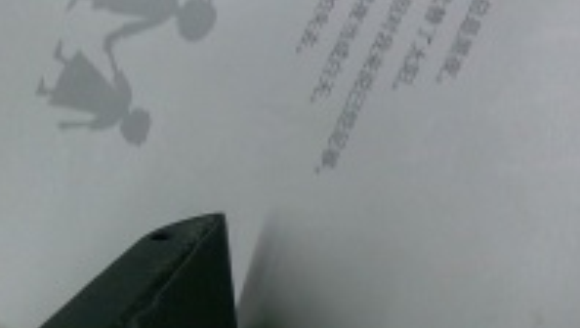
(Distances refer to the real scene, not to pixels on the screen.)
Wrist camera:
The distance separating the spot at pixel (391,229) and the spot at pixel (517,267) is roughly 24 millimetres.
The distance between the lens and the spot at pixel (355,244) is 100 millimetres.
In camera coordinates, the spot at pixel (437,39) has a depth of 101 millimetres.
The straight-line distance between the spot at pixel (443,33) and the spot at pixel (86,124) is 73 millimetres.
Between the spot at pixel (443,33) and the spot at pixel (517,267), the object deeper in the scene is the spot at pixel (443,33).
The Euclidean distance from the spot at pixel (437,39) to the spot at pixel (253,294) measures 49 millimetres.
